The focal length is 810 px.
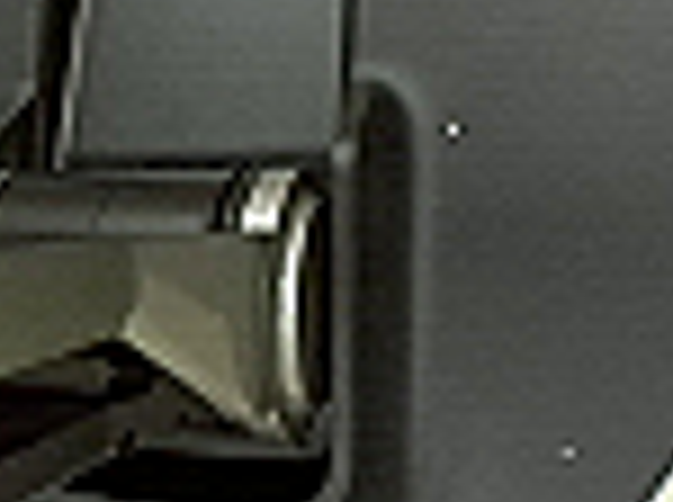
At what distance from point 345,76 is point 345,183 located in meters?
0.08

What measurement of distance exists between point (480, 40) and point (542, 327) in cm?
13.9

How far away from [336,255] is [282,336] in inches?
2.19

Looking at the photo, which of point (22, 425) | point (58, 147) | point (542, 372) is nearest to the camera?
point (22, 425)

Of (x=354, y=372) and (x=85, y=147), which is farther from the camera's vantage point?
(x=85, y=147)

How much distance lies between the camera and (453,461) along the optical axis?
0.39 m

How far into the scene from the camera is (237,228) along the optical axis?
0.33 m

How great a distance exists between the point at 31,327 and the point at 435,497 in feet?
0.80

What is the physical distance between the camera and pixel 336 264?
372 mm

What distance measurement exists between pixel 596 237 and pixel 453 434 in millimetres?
112

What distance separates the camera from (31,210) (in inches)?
13.70

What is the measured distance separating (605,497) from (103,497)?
0.23m

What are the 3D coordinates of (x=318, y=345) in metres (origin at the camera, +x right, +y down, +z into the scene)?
(-0.009, 0.042, 0.367)

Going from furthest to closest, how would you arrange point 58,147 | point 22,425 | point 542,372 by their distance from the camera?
1. point 58,147
2. point 542,372
3. point 22,425

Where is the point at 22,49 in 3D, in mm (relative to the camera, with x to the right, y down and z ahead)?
(-187, -121, 464)

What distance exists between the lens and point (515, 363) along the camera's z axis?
15.15 inches

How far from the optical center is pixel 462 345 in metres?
0.39

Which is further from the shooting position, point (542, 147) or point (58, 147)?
point (58, 147)

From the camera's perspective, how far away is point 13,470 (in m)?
0.21

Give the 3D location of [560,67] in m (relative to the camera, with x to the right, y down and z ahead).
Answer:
(0.104, -0.087, 0.387)

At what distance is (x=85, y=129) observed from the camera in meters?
0.47

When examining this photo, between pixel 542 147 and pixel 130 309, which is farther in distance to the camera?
pixel 542 147

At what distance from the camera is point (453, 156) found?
39.2 centimetres
